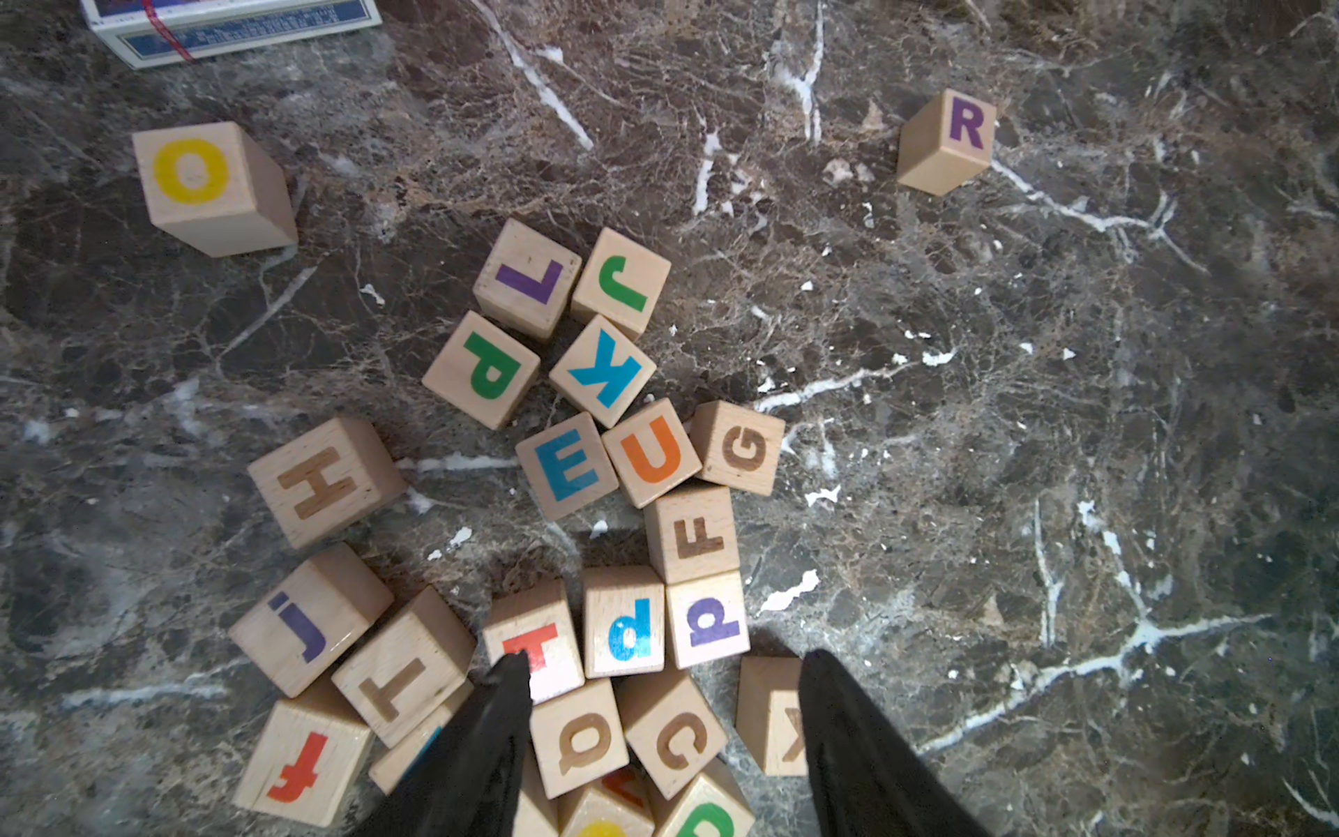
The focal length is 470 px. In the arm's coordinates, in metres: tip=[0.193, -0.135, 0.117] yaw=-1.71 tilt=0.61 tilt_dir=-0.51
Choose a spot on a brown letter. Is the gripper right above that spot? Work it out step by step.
Brown letter: pixel (328, 495)
Going straight down, the gripper lands at: (601, 568)
Gap right in the image ≈ -0.090 m
Gap up in the image ≈ 0.029 m
Image right, in the arm's axes = (cos(yaw), sin(yaw)) = (cos(-1.71), sin(-1.71)) = (-0.139, -0.990)
Image up, in the arm's axes = (-sin(yaw), cos(yaw)) = (0.990, -0.139)
Move = gap right * image right + gap up * image up = -0.090 * (-0.139, -0.990) + 0.029 * (0.990, -0.139) = (0.041, 0.085) m
New position = tip + move = (0.193, -0.135) + (0.041, 0.085) = (0.234, -0.050) m
Length of the move = sqrt(0.041^2 + 0.085^2) = 0.094 m
Lined up (within 0.02 m)? 0.094 >= 0.02, so no
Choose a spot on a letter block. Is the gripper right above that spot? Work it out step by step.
Letter block: pixel (216, 190)
Going straight down, the gripper lands at: (601, 568)
Gap right in the image ≈ -0.127 m
Gap up in the image ≈ 0.121 m
Image right, in the arm's axes = (cos(yaw), sin(yaw)) = (cos(-1.71), sin(-1.71)) = (-0.139, -0.990)
Image up, in the arm's axes = (-sin(yaw), cos(yaw)) = (0.990, -0.139)
Move = gap right * image right + gap up * image up = -0.127 * (-0.139, -0.990) + 0.121 * (0.990, -0.139) = (0.137, 0.109) m
New position = tip + move = (0.193, -0.135) + (0.137, 0.109) = (0.330, -0.026) m
Length of the move = sqrt(0.137^2 + 0.109^2) = 0.175 m
Lined up (within 0.02 m)? 0.175 >= 0.02, so no
